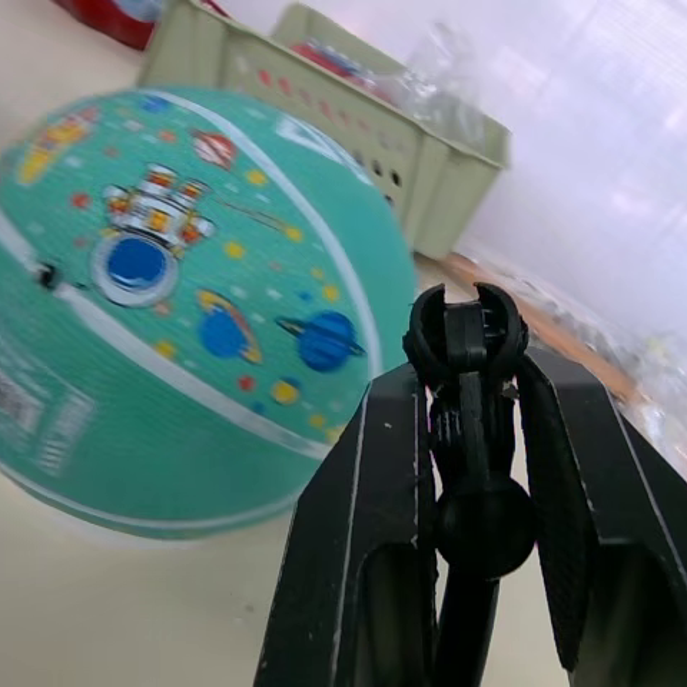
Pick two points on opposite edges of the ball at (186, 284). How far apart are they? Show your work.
Real size ≈ 14.5 cm
Edges: (186, 89), (186, 537)
Size in the image = 537 − 89 = 448 px
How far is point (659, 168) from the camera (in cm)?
67.3
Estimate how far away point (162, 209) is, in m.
0.154
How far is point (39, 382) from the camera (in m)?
0.149
